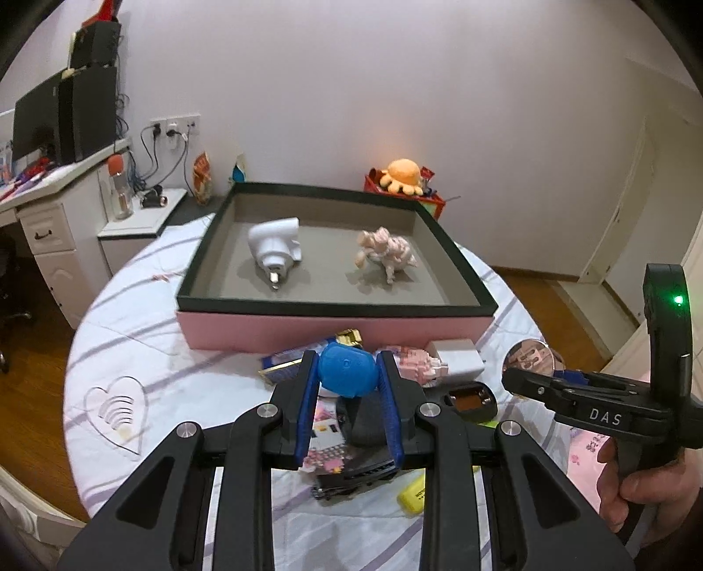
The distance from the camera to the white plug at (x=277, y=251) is 26.1 cm.
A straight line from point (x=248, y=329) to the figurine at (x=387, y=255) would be 17.6 cm long.
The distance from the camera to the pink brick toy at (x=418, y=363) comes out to 19.9 cm.
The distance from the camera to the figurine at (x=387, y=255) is 30.3 cm.
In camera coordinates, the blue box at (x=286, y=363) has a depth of 19.0 cm.
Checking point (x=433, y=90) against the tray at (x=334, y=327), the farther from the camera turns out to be point (x=433, y=90).
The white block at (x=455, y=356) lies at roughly 22.4 cm from the camera.
